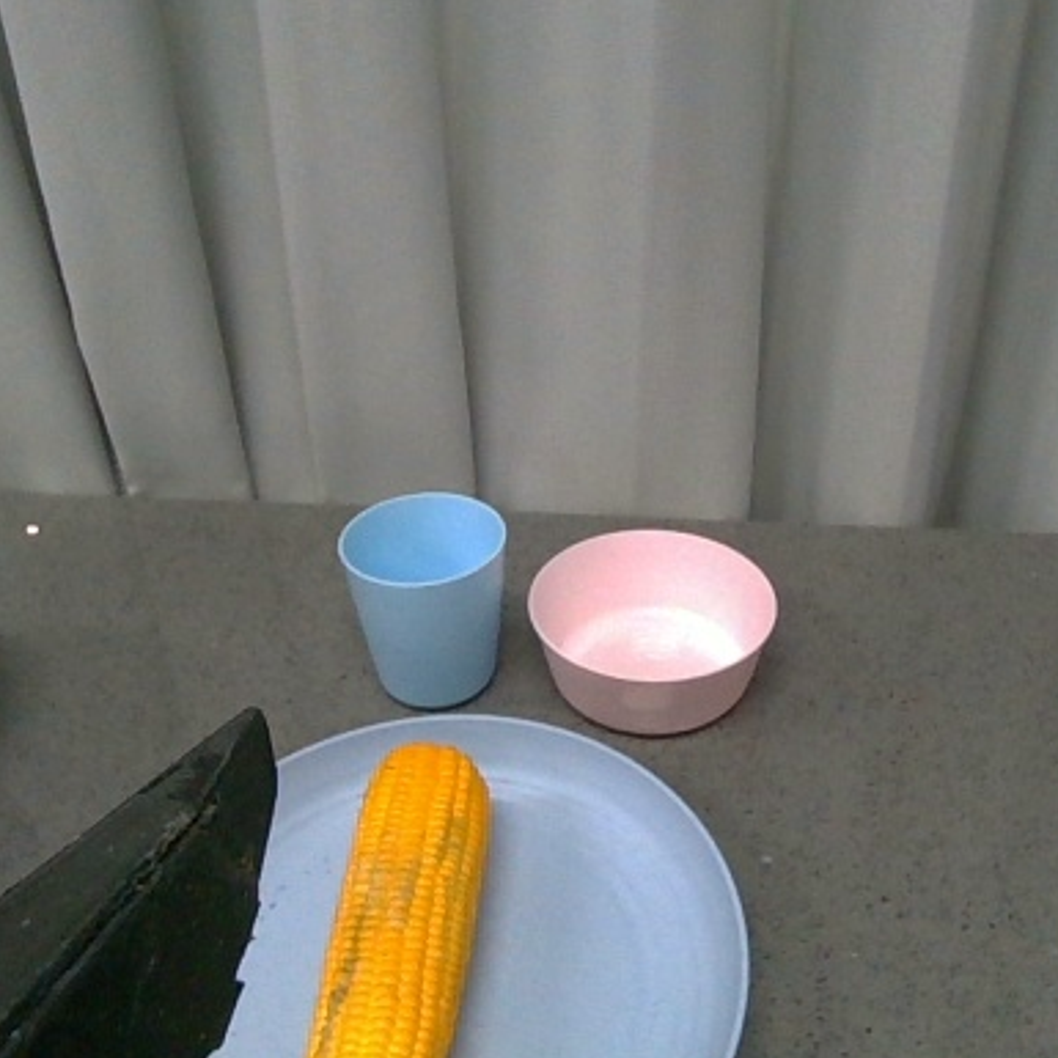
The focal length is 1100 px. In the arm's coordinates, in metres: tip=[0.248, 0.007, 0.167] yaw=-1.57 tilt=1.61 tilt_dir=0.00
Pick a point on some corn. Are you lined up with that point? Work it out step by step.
Corn: at (410, 888)
Spot straight below the gripper: below the image
Gap right in the image ≈ -0.082 m
Gap up in the image ≈ 0.194 m
Image right, in the arm's axes = (cos(yaw), sin(yaw)) = (cos(-1.57), sin(-1.57)) = (0.001, -1.000)
Image up, in the arm's axes = (-sin(yaw), cos(yaw)) = (1.000, 0.001)
Move = gap right * image right + gap up * image up = -0.082 * (0.001, -1.000) + 0.194 * (1.000, 0.001) = (0.194, 0.082) m
Goal = tip + move = (0.248, 0.007) + (0.194, 0.082) = (0.442, 0.089) m
Distance to move = sqrt(0.194^2 + 0.082^2) = 0.211 m
Lined up (within 0.02 m)? 0.211 >= 0.02, so no
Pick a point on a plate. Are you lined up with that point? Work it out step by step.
Plate: at (600, 1026)
Spot straight below the gripper: below the image
Gap right in the image ≈ -0.017 m
Gap up in the image ≈ 0.173 m
Image right, in the arm's axes = (cos(yaw), sin(yaw)) = (cos(-1.57), sin(-1.57)) = (0.001, -1.000)
Image up, in the arm's axes = (-sin(yaw), cos(yaw)) = (1.000, 0.001)
Move = gap right * image right + gap up * image up = -0.017 * (0.001, -1.000) + 0.173 * (1.000, 0.001) = (0.173, 0.017) m
Goal = tip + move = (0.248, 0.007) + (0.173, 0.017) = (0.421, 0.024) m
Distance to move = sqrt(0.173^2 + 0.017^2) = 0.174 m
Lined up (within 0.02 m)? 0.174 >= 0.02, so no
